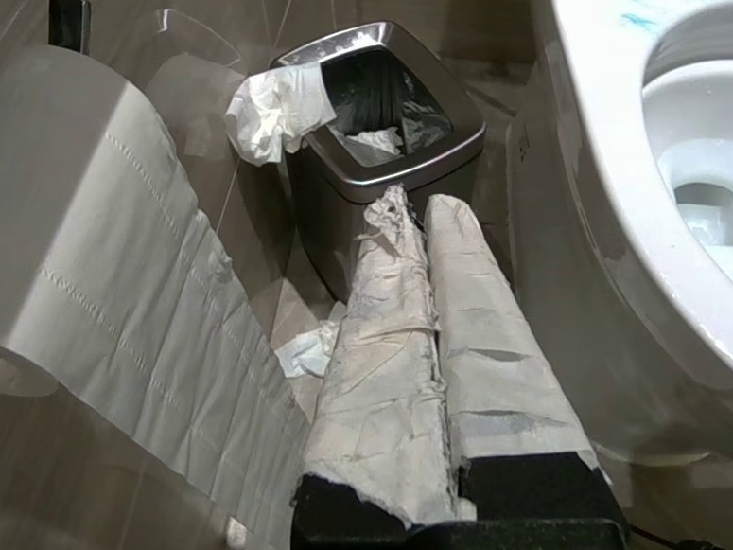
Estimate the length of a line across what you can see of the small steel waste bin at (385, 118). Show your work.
Real size ≈ 22.2 cm
Endpoints: (292, 195), (445, 69)
Size in the image = sqrt((445 - 292)^2 + (195 - 69)^2) = 198 px
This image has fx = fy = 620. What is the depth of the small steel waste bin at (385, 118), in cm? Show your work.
Distance = focal length * real size / size in the image = 620 * 22.2 / 198 = 69.5 cm
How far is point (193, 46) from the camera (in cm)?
49.2
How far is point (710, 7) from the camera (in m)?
0.530
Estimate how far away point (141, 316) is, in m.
0.228
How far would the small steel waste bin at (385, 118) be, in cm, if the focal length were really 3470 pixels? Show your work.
Distance = focal length * real size / size in the image = 3470 * 22.2 / 198 = 389.1 cm
